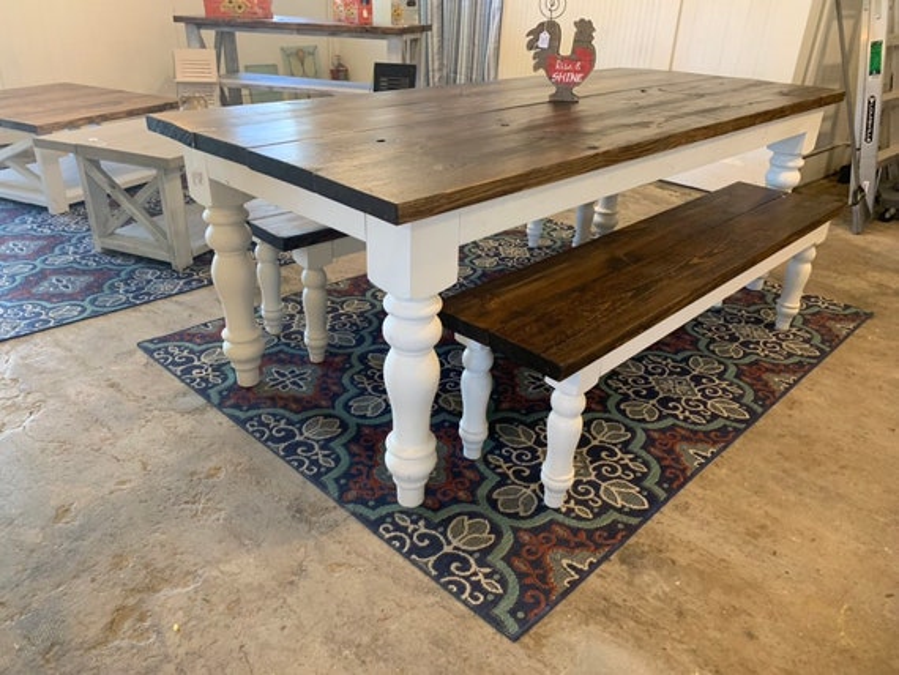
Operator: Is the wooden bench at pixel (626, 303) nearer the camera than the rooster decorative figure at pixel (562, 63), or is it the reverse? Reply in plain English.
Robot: Between the rooster decorative figure at pixel (562, 63) and the wooden bench at pixel (626, 303), the nearer to the camera turns out to be the wooden bench.
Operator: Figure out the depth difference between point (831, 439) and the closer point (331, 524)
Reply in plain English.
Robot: Seen from the camera, point (831, 439) lies further off than point (331, 524) by about 0.36 m.
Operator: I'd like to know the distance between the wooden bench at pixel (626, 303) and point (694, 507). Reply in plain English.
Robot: The estimated distance from point (694, 507) to the wooden bench at pixel (626, 303) is 0.52 m.
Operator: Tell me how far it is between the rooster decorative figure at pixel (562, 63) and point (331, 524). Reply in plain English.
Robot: The Euclidean distance from the rooster decorative figure at pixel (562, 63) to point (331, 524) measures 1.47 m.
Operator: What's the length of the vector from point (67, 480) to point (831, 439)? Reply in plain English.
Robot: In the real scene, point (67, 480) and point (831, 439) are separated by 1.99 m, point to point.
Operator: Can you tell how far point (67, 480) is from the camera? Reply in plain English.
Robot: The camera sees point (67, 480) at a depth of 2.45 m.
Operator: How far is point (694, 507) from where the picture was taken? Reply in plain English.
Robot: Along the camera's viewing axis, point (694, 507) is 2.43 m out.
